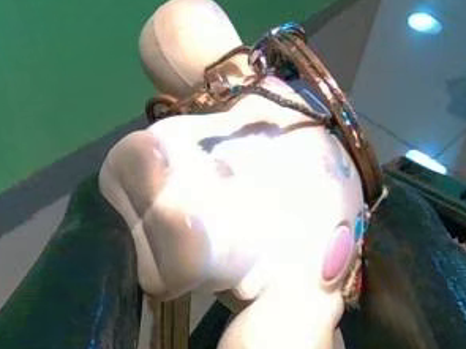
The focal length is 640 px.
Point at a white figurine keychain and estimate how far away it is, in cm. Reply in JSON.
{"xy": [247, 193], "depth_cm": 8.0}
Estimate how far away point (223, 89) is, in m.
0.09
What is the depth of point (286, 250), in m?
0.08
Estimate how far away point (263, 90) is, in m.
0.09
